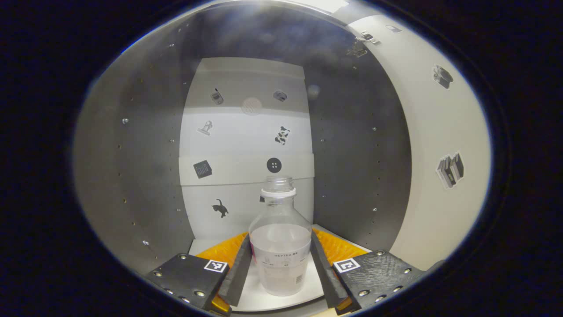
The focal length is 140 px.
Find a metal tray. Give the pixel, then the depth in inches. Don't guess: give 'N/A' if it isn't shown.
N/A
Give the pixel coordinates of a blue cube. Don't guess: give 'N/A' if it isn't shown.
N/A
What depth does the camera see the bottle at? (Unit: inches) Tell me briefly. Don't guess: give 'N/A' if it isn't shown.
Around 3.9 in.
